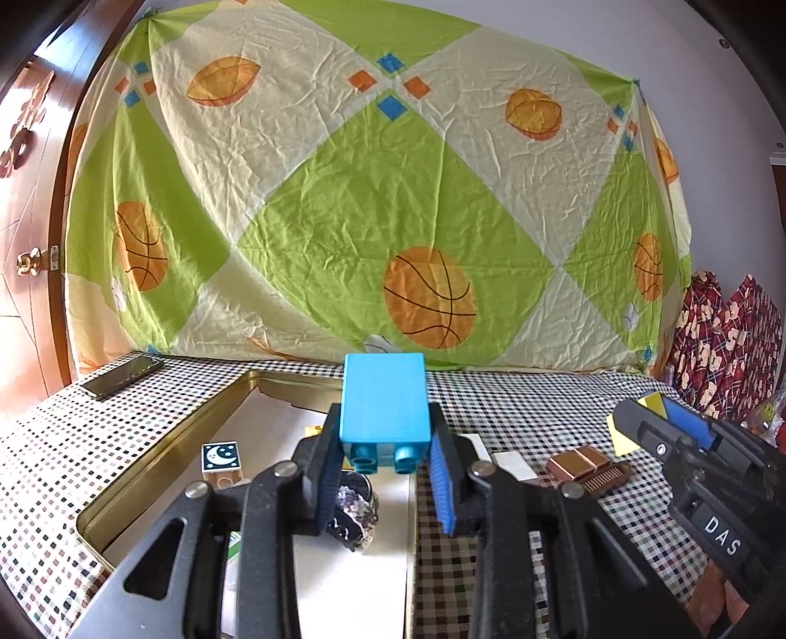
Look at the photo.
Which half of the photo, left or right, would you crop off to get rid of the dark phone located at (126, 373)? Answer: left
If some code reports x(the blue toy brick located at (386, 424)) < x(the dark phone located at (126, 373)) for this photo, which way across the image, left or right, does its x-axis run? Answer: left
